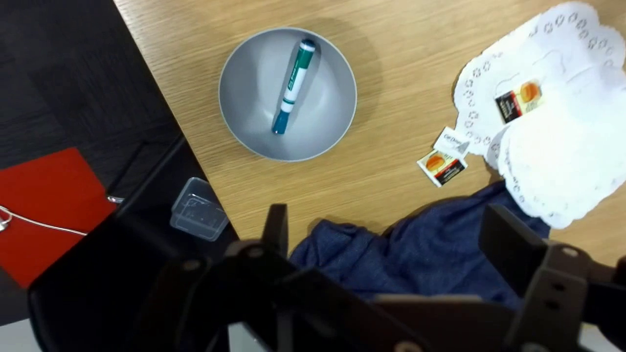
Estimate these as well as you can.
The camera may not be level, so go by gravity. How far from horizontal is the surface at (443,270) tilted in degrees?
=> 52
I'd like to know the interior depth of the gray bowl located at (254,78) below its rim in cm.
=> 6.0
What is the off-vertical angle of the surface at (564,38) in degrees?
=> 88
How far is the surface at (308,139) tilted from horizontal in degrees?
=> 67
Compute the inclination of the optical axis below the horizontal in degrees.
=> 61
